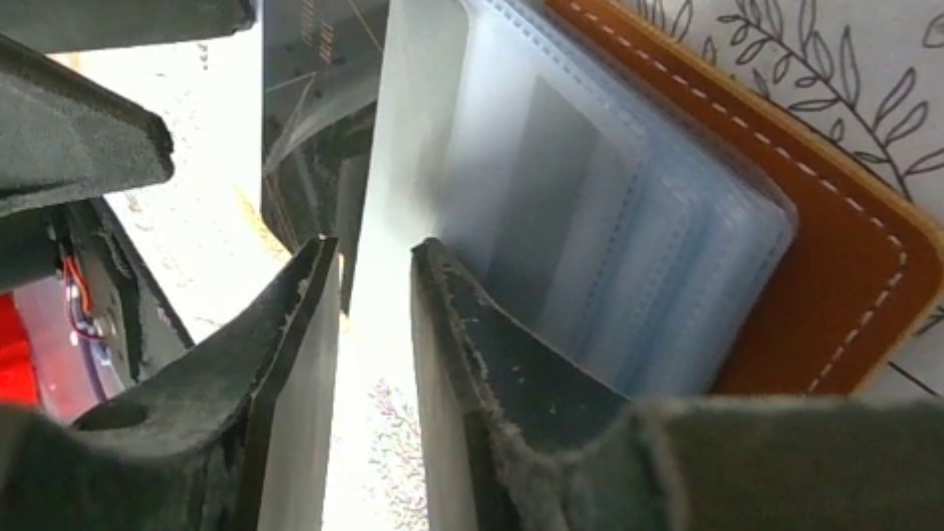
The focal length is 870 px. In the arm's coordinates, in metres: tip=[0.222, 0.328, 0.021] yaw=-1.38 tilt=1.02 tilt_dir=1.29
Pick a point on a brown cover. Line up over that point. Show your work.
Brown cover: at (861, 276)
Spot straight below the gripper: (408, 240)
Gap right in the picture ≈ 0.071 m
Gap up in the picture ≈ 0.031 m (measured parallel to the ground, though from here the point appears below the landing spot)
Picture right, in the arm's axes = (cos(yaw), sin(yaw)) = (cos(-1.38), sin(-1.38)) = (0.190, -0.982)
Picture up, in the arm's axes = (-sin(yaw), cos(yaw)) = (0.982, 0.190)
Move = gap right · picture right + gap up · picture up = 0.071 · (0.190, -0.982) + 0.031 · (0.982, 0.190) = (0.044, -0.064) m
Goal = tip + move = (0.222, 0.328) + (0.044, -0.064) = (0.266, 0.264) m
Length of the move = √(0.044² + (-0.064)²) = 0.078 m
Lined up already (within 0.02 m)? 0.078 ≥ 0.02, so no
